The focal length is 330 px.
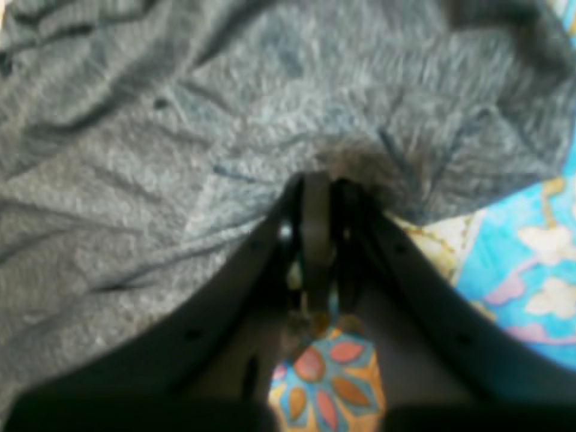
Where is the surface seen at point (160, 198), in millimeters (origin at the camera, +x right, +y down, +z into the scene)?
(-66, -9, 182)

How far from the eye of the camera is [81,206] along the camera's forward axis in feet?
0.677

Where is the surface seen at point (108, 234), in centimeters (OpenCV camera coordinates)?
(-9.7, 1.0, 19.3)

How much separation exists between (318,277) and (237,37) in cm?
11.2

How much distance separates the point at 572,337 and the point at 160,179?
7.46 inches

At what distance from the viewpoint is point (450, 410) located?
37mm

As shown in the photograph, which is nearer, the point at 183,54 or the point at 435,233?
the point at 435,233

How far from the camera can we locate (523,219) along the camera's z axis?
0.102m

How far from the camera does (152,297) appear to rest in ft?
0.584

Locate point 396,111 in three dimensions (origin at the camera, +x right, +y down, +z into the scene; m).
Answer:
(0.038, -0.037, 0.111)

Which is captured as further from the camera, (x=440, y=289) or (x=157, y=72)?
(x=157, y=72)

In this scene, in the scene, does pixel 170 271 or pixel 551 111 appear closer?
pixel 551 111

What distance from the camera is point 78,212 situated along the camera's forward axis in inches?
8.12

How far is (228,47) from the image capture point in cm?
14.7

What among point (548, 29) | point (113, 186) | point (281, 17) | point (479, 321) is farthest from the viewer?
point (113, 186)

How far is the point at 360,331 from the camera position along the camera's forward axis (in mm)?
137

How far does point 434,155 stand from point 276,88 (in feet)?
0.230

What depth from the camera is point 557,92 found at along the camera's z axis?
0.308ft

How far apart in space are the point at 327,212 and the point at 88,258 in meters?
0.167

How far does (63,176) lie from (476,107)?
22.6 cm

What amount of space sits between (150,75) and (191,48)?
1.26 inches

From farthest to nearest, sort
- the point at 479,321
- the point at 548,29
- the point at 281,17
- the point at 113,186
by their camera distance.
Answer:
the point at 113,186, the point at 281,17, the point at 548,29, the point at 479,321

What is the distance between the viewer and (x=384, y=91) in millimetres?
115
